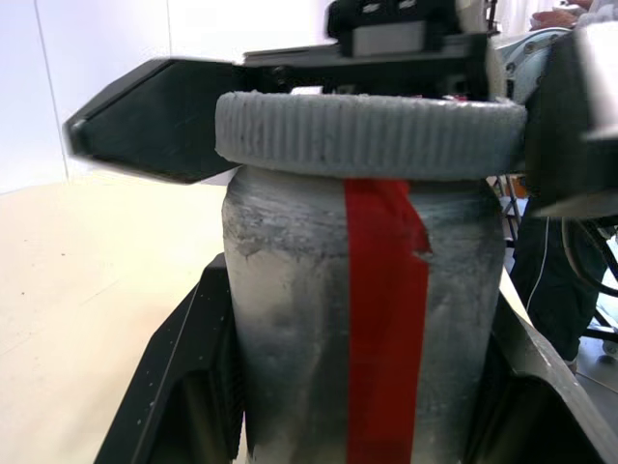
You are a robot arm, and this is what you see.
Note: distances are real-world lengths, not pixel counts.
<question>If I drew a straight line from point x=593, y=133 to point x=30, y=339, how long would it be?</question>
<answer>around 35.8cm</answer>
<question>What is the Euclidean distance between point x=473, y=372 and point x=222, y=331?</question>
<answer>around 4.1cm</answer>
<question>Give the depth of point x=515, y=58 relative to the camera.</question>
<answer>around 20.3cm</answer>
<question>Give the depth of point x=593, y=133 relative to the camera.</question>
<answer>around 6.8cm</answer>
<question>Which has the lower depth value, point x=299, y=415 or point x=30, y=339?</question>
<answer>point x=299, y=415</answer>
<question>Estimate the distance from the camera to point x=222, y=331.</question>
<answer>around 6.2cm</answer>
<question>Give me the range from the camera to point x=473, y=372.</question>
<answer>around 6.1cm</answer>
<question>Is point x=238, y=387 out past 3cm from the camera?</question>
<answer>yes</answer>
